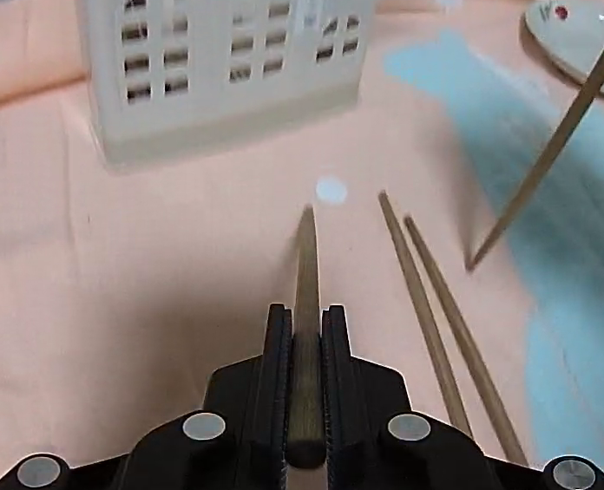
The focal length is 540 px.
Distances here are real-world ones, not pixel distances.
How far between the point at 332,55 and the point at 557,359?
0.762ft

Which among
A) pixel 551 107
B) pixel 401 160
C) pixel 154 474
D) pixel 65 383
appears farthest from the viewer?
pixel 551 107

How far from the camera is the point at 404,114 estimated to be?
384 millimetres

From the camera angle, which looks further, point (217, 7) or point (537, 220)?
point (537, 220)

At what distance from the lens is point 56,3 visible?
32.3 cm

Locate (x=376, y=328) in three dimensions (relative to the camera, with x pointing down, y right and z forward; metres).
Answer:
(0.042, 0.037, 0.264)

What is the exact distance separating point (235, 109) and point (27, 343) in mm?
185

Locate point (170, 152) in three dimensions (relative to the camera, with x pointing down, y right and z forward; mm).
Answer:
(-57, -82, 322)

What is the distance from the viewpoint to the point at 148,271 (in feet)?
0.88

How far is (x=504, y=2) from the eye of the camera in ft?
1.65

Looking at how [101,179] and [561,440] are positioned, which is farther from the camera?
[101,179]

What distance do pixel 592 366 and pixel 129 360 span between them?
0.24m

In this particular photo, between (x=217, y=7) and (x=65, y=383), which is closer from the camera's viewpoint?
(x=65, y=383)

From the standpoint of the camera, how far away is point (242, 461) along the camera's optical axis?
0.08 m

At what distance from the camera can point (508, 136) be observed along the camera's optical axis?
0.38 m

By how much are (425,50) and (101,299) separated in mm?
354

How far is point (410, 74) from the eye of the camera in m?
0.42

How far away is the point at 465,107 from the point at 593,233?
0.477 ft

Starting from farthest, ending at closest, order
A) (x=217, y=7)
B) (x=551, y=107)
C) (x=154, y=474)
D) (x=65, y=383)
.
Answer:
(x=551, y=107)
(x=217, y=7)
(x=65, y=383)
(x=154, y=474)

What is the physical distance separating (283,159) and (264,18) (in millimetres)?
92

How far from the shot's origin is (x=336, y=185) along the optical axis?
0.33m

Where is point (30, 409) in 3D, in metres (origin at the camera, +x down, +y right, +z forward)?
(0.077, -0.121, 0.211)

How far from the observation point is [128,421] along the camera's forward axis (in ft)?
0.71
